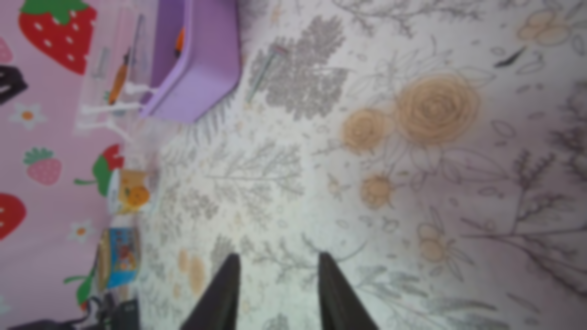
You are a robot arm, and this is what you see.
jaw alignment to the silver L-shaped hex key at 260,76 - 17 millimetres to the left, 40 millimetres up
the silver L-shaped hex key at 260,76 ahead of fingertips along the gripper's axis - 182 millimetres
